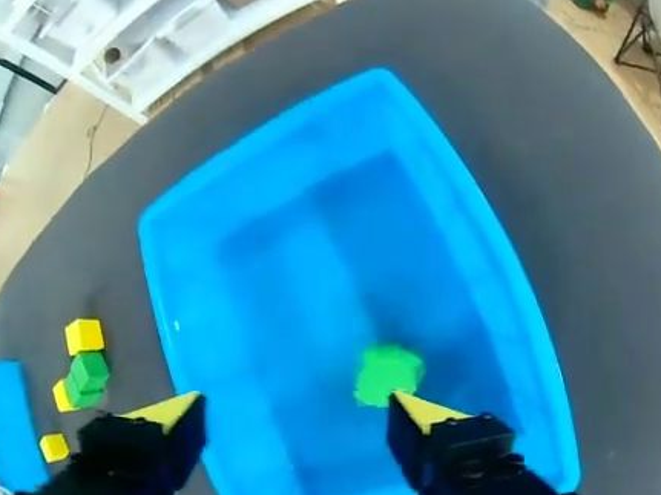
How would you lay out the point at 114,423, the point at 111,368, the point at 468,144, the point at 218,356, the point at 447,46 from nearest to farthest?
1. the point at 114,423
2. the point at 218,356
3. the point at 468,144
4. the point at 447,46
5. the point at 111,368

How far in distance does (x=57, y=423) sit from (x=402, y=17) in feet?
2.029

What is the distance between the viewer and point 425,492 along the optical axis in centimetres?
6.1

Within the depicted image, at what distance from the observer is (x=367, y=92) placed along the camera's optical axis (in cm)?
15.5

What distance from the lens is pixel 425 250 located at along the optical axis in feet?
0.642

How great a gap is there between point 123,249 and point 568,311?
374mm

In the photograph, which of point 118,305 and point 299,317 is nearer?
point 299,317

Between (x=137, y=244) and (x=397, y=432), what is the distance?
0.280 m

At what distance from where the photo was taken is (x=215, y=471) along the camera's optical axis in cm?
13.1

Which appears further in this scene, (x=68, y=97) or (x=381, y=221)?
(x=68, y=97)

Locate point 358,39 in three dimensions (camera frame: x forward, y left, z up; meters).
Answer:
(0.250, -0.028, 0.190)

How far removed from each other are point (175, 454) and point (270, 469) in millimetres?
124

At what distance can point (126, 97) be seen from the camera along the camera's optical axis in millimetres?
1171

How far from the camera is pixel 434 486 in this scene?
0.058 m

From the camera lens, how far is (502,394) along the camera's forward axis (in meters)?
0.162

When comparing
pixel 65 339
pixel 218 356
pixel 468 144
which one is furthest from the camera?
pixel 65 339

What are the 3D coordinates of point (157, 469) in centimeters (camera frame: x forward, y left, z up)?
(5.9, 4.4, -5.6)

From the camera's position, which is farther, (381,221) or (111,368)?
(111,368)

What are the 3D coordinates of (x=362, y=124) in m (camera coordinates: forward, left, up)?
(0.178, -0.019, 0.071)

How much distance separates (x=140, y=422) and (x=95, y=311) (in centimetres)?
28.0

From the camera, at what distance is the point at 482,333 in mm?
175

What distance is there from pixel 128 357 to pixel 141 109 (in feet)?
4.656

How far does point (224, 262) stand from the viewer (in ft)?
0.749
